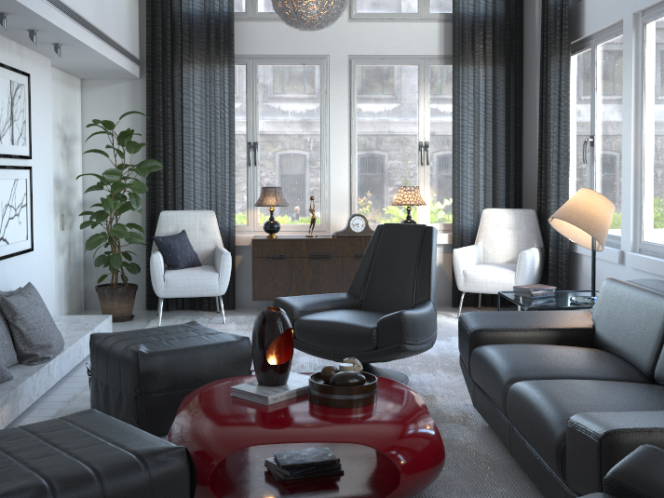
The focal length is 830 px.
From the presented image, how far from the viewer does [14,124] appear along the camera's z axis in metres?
4.74

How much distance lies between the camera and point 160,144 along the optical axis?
6.58 metres

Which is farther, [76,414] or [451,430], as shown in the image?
[451,430]

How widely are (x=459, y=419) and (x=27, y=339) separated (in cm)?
217

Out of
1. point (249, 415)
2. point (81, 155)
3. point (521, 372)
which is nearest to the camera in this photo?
point (249, 415)

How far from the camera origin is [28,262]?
16.6 ft

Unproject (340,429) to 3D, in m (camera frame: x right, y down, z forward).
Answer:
(0.03, 0.57, 2.66)

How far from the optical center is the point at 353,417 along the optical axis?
275cm

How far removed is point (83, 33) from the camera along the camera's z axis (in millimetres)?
4837

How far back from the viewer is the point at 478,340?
3724 millimetres

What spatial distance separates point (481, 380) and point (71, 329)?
2786 mm

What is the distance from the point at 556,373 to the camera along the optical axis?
3143mm

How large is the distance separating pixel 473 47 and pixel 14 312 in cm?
419

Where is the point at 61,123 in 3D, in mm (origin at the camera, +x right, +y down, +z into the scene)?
(-2021, -942, 6139)

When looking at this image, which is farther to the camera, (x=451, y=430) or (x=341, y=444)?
(x=451, y=430)

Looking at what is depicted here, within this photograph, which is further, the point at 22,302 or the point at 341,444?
the point at 22,302

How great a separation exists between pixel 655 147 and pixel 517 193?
6.38 feet

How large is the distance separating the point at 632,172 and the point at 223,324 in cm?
302

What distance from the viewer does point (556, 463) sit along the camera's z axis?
2.50m

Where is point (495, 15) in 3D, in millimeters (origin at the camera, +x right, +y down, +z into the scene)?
(1336, -1904, 6639)

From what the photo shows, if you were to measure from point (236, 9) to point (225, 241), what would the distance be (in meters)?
1.90

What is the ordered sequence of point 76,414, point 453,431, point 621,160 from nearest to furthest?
point 76,414 < point 453,431 < point 621,160

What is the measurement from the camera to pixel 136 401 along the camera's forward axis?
345 cm
